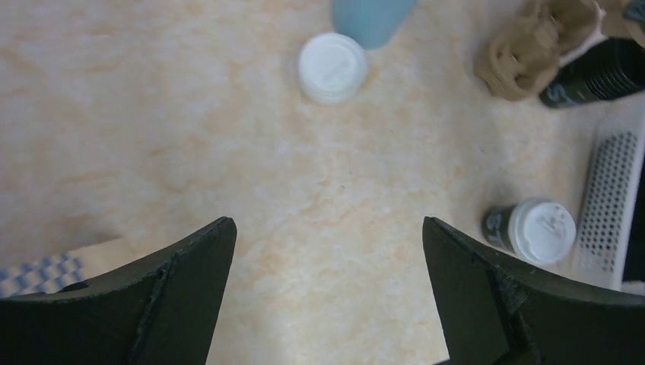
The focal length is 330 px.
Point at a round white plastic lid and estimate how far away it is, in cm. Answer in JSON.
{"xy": [543, 223], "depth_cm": 42.8}
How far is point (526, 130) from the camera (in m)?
0.553
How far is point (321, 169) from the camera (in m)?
0.482
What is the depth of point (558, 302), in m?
0.061
